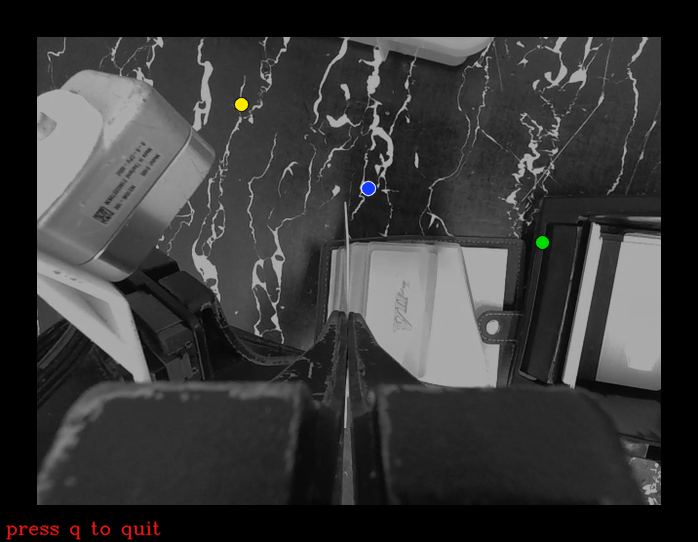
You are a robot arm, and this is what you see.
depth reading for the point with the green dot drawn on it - 0.216 meters
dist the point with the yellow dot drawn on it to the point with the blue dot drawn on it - 0.115 meters
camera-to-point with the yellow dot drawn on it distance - 0.281 meters
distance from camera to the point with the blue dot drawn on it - 0.267 meters
